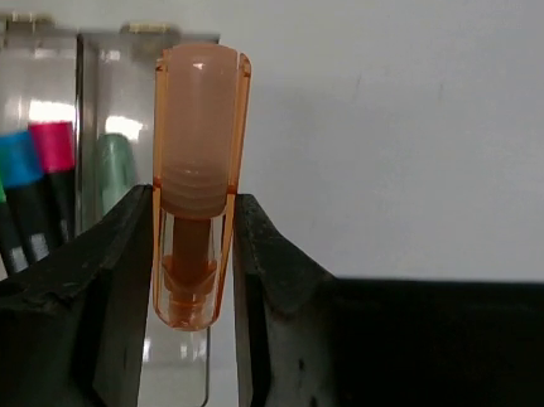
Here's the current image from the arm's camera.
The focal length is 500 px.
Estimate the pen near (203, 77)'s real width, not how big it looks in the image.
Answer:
2.3 centimeters
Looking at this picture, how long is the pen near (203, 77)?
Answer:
8.3 centimeters
